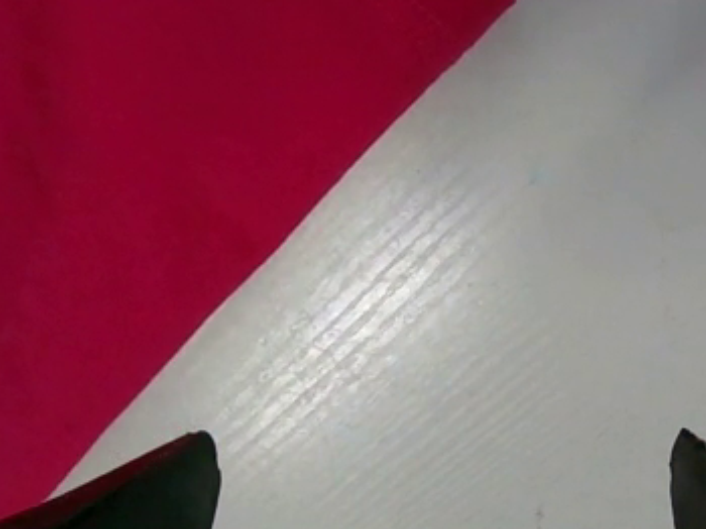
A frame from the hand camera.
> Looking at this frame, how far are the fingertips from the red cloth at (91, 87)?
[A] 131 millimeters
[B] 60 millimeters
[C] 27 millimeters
A
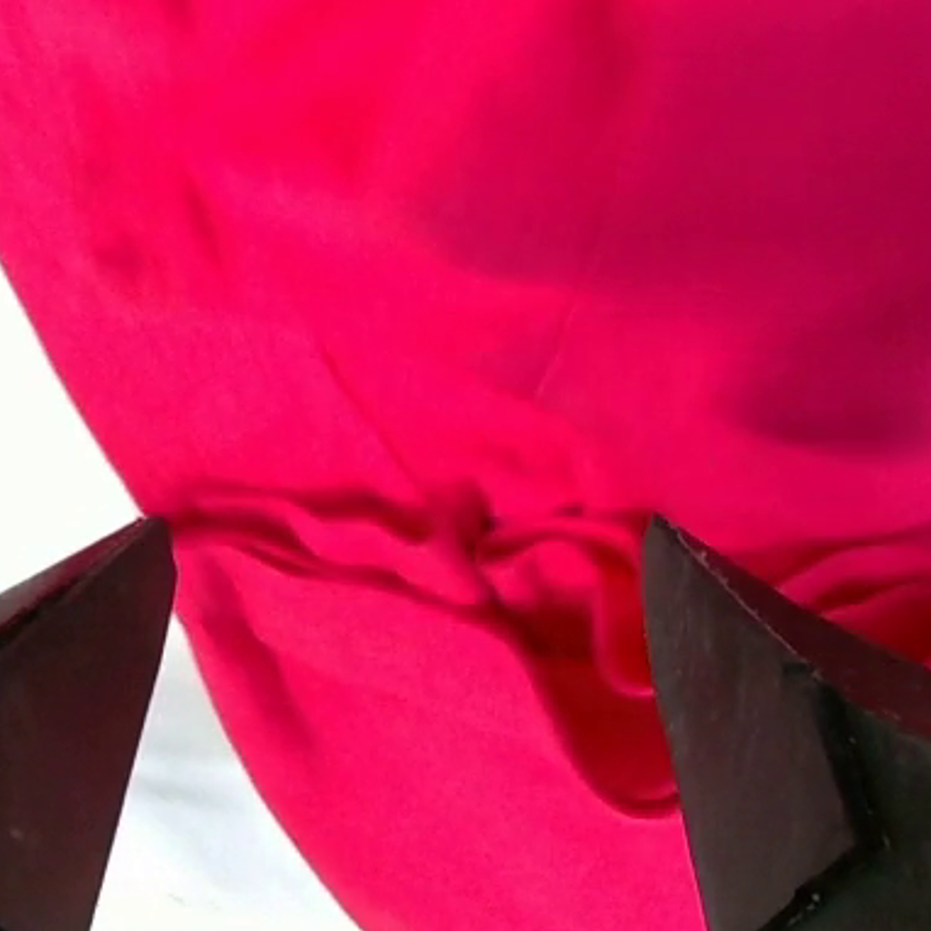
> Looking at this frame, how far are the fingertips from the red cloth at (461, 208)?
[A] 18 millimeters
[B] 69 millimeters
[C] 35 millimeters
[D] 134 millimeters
B
